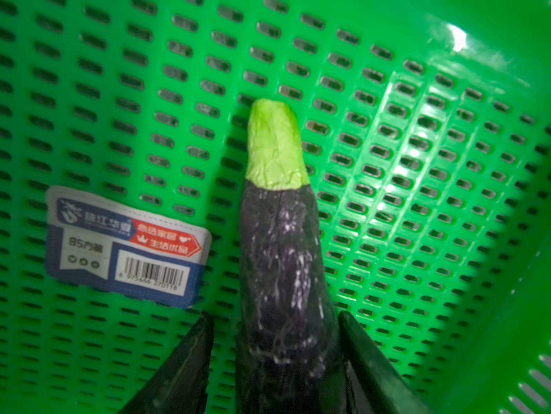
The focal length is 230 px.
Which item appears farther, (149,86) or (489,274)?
(489,274)

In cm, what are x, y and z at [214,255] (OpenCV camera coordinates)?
(-2.4, 1.7, 9.2)

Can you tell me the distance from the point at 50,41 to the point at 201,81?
43 millimetres

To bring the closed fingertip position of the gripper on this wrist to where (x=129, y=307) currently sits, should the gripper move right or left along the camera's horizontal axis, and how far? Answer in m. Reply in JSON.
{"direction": "left", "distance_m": 0.059}

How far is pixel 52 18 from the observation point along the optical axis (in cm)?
6.5

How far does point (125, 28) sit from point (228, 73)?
0.032 meters

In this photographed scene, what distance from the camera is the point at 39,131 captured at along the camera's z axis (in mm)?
73

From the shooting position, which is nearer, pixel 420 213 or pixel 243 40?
pixel 243 40

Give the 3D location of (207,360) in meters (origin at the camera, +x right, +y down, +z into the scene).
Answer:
(-0.021, 0.044, 0.074)

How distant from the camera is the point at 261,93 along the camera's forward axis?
7.4cm

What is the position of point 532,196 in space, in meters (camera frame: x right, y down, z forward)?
(0.101, -0.004, 0.090)

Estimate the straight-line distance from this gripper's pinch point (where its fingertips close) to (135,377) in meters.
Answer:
0.068

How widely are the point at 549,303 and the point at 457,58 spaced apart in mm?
99

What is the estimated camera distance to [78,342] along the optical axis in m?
0.099

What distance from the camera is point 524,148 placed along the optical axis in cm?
8.5

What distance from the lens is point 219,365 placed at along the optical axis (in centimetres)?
10.8

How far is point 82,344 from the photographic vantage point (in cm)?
10.0

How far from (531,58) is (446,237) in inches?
2.47

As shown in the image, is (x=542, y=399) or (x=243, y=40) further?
(x=542, y=399)

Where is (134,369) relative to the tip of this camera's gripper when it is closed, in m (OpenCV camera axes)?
(-0.062, 0.020, 0.008)

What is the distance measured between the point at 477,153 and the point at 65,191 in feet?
0.479

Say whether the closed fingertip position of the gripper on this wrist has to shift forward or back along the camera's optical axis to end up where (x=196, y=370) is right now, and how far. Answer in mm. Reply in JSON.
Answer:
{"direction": "back", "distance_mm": 30}

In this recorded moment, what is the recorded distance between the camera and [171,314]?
0.320ft

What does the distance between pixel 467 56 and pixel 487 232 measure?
64 millimetres

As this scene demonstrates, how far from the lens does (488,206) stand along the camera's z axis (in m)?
0.091
